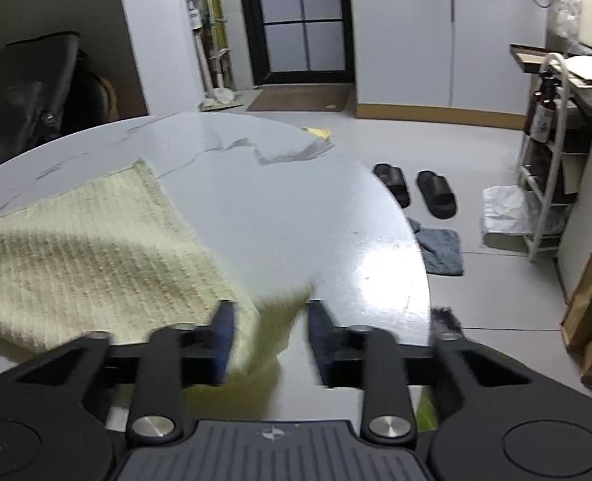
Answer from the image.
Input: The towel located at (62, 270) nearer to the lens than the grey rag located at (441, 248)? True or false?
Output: true
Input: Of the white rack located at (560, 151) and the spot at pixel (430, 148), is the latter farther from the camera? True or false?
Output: true
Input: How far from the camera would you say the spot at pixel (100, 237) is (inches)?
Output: Around 10.3 in.
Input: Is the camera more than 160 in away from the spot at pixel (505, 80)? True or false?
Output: false
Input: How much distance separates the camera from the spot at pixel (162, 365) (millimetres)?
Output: Somewhere near 76 mm.
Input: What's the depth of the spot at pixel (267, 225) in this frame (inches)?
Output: 11.2 in or so.
